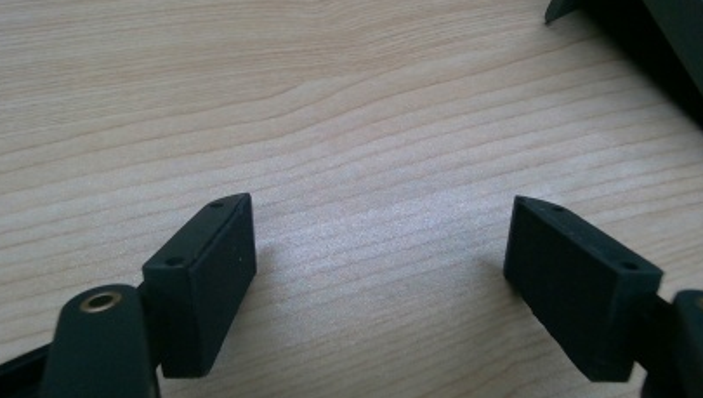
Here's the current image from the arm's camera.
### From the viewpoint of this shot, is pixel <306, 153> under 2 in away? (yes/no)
no

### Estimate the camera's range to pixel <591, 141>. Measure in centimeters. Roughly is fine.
Depth: 13 cm.

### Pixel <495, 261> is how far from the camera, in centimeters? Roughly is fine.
Somewhere near 11 cm.

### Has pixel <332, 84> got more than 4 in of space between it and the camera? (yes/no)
yes

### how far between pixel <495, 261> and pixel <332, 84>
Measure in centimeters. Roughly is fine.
Roughly 8 cm.

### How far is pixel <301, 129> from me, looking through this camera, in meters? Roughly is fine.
I'd estimate 0.13 m.

